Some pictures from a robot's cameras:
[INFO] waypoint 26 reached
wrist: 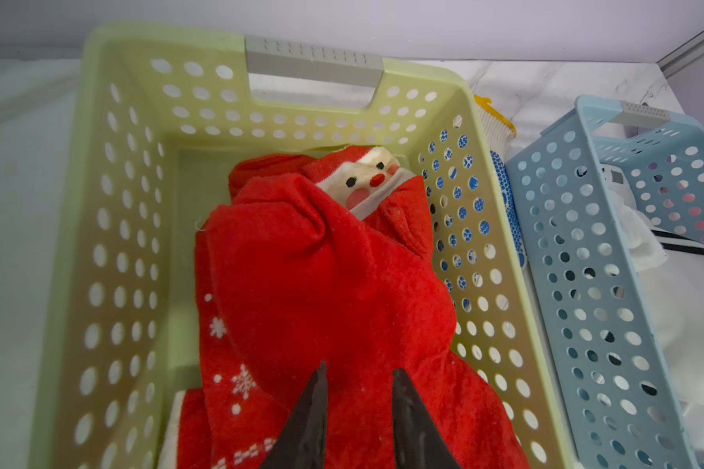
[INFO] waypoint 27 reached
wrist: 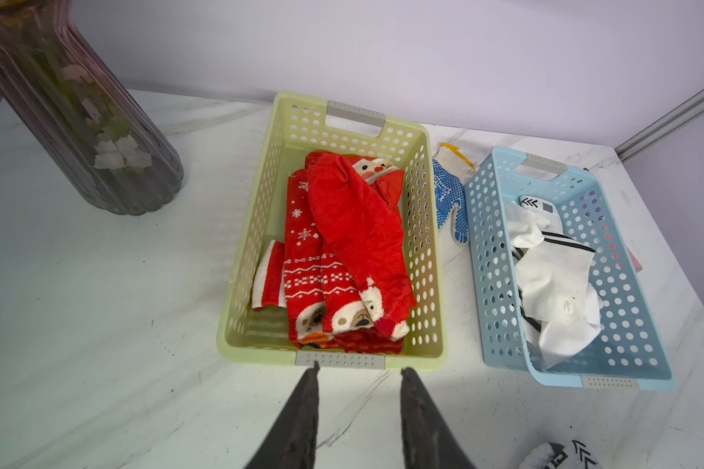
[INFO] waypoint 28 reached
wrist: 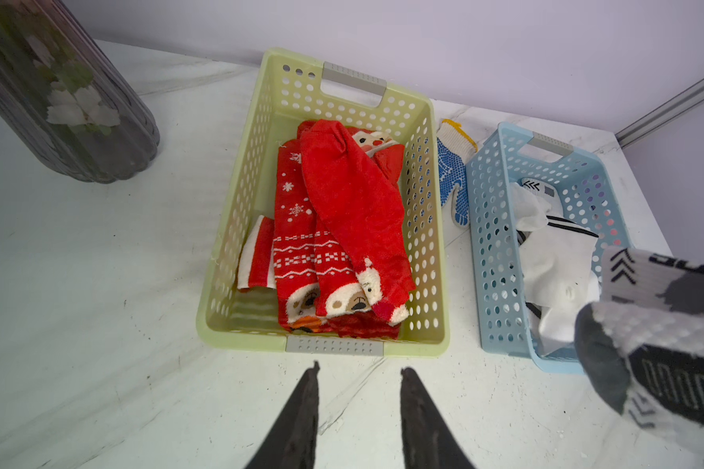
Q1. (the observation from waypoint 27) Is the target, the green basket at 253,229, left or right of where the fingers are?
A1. left

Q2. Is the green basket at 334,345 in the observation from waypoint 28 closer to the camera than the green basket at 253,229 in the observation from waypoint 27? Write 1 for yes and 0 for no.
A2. 1

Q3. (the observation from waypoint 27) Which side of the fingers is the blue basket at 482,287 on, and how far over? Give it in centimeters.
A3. right 16.6 cm

